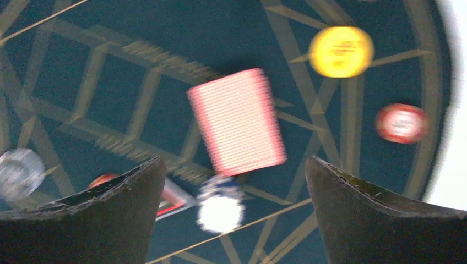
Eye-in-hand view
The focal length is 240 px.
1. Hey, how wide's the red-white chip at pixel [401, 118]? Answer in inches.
2.1in.
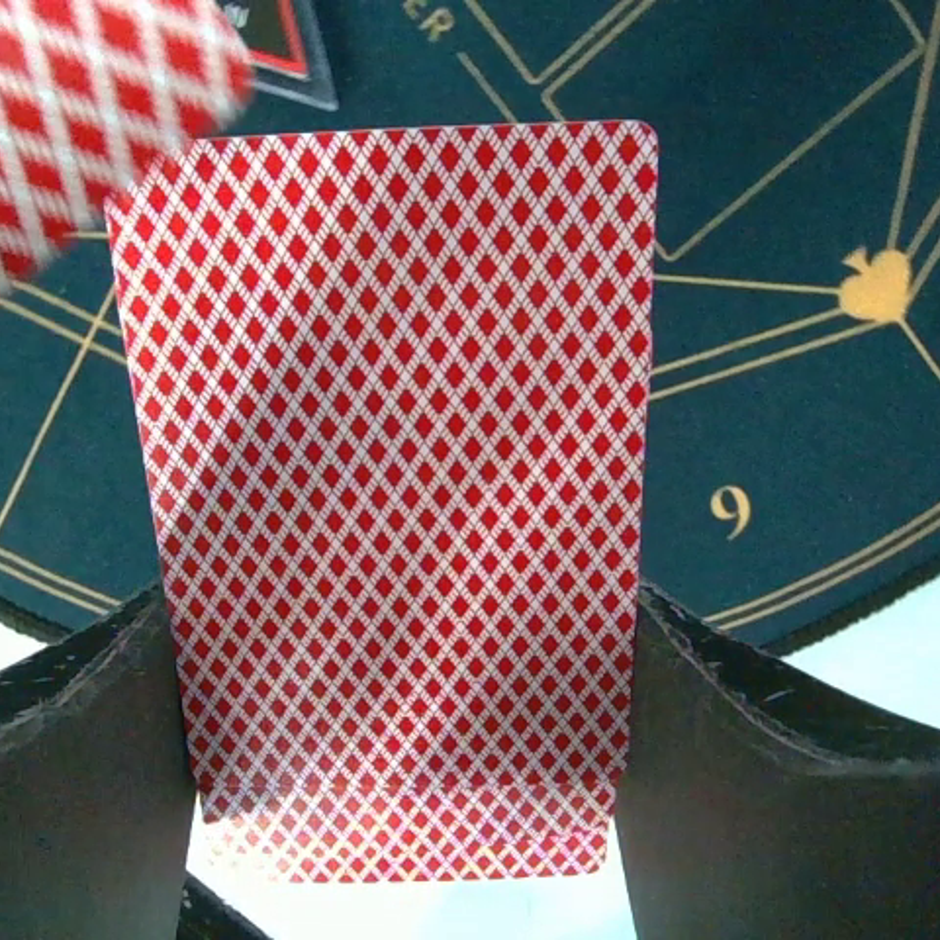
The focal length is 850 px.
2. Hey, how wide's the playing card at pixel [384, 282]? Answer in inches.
2.4in.
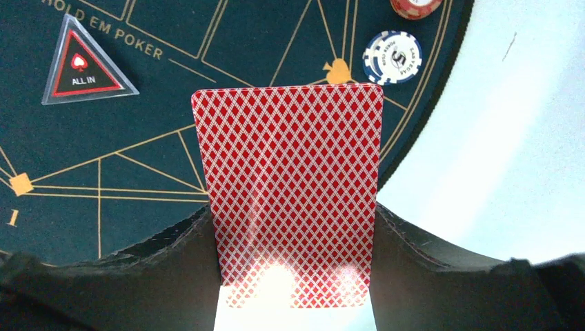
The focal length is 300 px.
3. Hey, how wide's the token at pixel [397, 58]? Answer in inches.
1.6in.
